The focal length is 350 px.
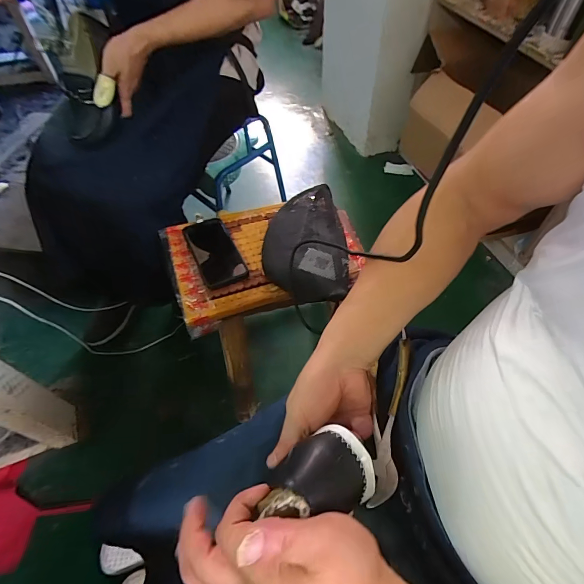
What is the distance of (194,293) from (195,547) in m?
0.43

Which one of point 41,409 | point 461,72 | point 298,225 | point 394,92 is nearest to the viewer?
point 298,225

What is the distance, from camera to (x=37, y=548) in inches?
30.29

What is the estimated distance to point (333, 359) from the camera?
0.34 meters

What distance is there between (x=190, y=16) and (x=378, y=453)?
794mm

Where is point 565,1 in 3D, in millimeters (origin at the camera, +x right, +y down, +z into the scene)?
(672, -707, 817)

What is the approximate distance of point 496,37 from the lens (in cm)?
96.3

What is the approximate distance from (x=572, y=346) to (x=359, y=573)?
0.20 meters

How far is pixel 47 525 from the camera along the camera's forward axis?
788 mm

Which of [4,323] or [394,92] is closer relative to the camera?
[4,323]

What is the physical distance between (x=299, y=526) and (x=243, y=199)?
1.38 meters

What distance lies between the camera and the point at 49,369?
1.07 metres

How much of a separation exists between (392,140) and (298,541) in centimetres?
154.1

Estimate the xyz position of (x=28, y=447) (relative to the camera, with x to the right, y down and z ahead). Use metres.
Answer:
(-0.557, 0.339, 0.819)

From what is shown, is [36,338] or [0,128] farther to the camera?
[0,128]

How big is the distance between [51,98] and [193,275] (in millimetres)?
1806

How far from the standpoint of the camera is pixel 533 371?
0.23 metres

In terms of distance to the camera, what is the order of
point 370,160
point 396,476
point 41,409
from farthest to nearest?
point 370,160, point 41,409, point 396,476

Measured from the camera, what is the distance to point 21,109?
5.965ft

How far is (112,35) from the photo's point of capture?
707 millimetres

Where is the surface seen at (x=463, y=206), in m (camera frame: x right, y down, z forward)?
(0.163, -0.079, 0.316)

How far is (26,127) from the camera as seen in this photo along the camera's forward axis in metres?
1.47

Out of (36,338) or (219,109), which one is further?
(36,338)
